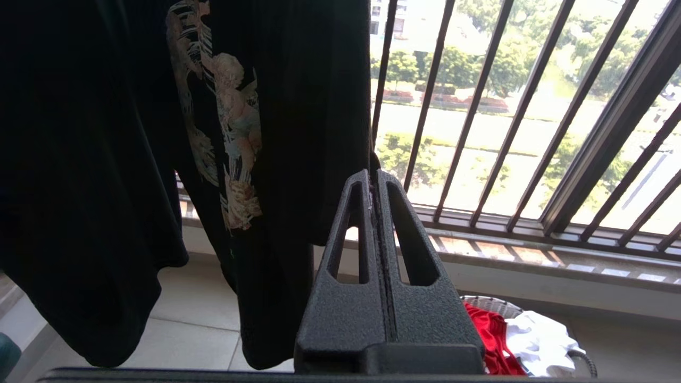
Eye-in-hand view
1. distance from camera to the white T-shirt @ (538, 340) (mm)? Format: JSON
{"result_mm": 859}
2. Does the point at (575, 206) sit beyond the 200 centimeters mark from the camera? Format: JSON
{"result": false}
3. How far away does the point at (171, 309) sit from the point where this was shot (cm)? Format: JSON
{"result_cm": 122}
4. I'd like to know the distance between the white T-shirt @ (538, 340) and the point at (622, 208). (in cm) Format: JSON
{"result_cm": 60}
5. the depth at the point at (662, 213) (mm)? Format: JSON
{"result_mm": 1111}
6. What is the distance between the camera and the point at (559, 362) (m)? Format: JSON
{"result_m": 0.80}
